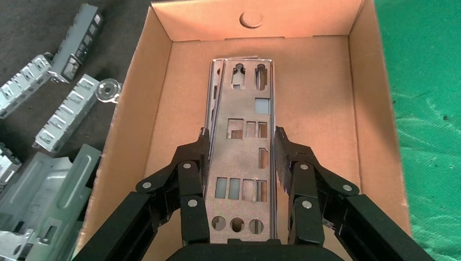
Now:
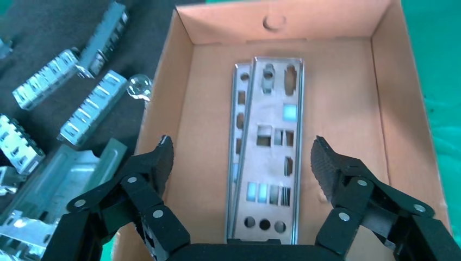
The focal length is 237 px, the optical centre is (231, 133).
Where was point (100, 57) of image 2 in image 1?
[73, 61]
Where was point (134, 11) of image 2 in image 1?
[107, 12]
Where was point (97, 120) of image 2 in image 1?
[73, 126]
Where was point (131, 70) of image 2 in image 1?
[106, 73]
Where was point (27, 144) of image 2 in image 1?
[2, 153]
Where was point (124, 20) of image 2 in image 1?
[97, 22]
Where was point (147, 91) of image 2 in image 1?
[116, 95]
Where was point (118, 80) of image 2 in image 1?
[93, 84]
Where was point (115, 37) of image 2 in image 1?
[88, 39]
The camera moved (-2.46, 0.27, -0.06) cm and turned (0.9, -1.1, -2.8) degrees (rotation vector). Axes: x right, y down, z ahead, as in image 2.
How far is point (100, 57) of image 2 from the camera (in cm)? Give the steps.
In image 1: (73, 61)
Lens distortion: small
With the camera's turn undone = (73, 61) rotated by (-0.9, 1.1, 2.8) degrees = (84, 59)
Disparity in x = 84 − 100 = -16 px
Pixels from centre = 84 − 231 = -147 px
Depth = (focal length × move right − pixels from centre × move ahead) / disparity = (237 × (-2.46) − (-147) × (-0.06)) / (-16) = (-583.02 − 8.82) / (-16) = -591.84 / (-16) = 37.0 cm
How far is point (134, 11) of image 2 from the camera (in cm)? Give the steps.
In image 1: (107, 12)
Lens distortion: small
With the camera's turn undone = (107, 12) rotated by (-0.9, 1.1, 2.8) degrees = (120, 12)
Disparity in x = 120 − 134 = -14 px
Pixels from centre = 120 − 231 = -111 px
Depth = (focal length × move right − pixels from centre × move ahead) / disparity = (237 × (-2.46) − (-111) × (-0.06)) / (-14) = (-583.02 − 6.66) / (-14) = -589.68 / (-14) = 42.1 cm
